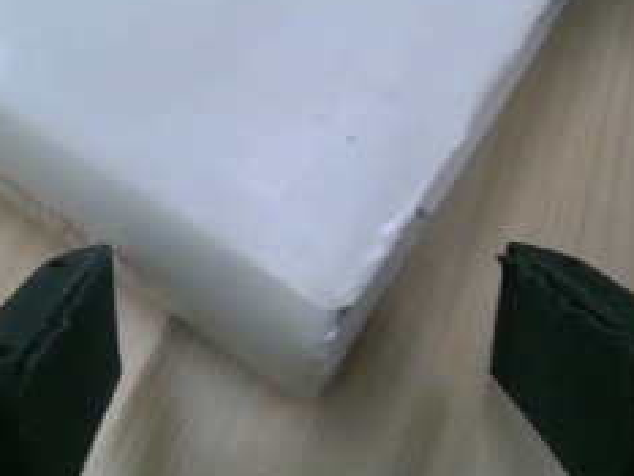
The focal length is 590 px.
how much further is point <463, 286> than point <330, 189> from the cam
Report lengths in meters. From the camera, point <463, 286> is more distant than point <330, 189> by 0.048 m.
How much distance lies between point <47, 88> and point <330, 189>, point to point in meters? The real-world distance between point <47, 88> and point <330, 189> is approximately 0.048 m.
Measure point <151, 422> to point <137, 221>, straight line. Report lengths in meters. The actual distance between point <151, 422> and point <137, 221> is close to 0.047 m.
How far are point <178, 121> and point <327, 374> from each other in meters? Measured point to point, point <178, 121> and point <327, 374> are 0.053 m apart.
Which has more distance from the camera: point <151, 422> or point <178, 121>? From the camera's viewpoint, the farther of point <178, 121> and point <151, 422> is point <151, 422>.
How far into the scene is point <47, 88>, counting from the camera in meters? From the lens, point <47, 88> is about 0.091 m away.
